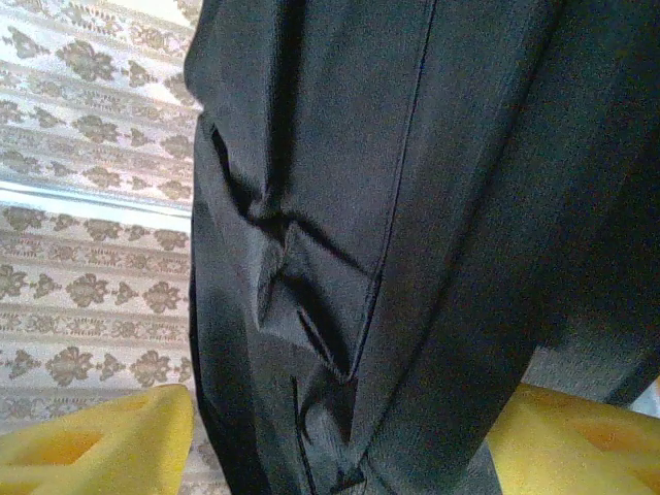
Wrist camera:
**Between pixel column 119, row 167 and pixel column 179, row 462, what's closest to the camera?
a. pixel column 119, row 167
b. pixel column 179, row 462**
b

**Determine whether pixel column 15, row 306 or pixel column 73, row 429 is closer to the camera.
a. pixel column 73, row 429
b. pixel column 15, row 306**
a

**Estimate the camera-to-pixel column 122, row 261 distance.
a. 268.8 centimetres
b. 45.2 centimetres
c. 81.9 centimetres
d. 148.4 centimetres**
c

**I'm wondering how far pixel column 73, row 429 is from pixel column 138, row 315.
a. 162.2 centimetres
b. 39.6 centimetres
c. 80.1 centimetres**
c

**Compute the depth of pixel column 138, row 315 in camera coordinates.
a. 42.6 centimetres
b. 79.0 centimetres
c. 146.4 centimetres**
b

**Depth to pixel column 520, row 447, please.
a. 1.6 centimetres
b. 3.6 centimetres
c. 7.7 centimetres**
c

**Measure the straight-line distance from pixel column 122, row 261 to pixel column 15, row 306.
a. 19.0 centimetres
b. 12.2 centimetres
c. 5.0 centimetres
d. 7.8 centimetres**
a

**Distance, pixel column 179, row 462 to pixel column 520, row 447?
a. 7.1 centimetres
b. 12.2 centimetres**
a

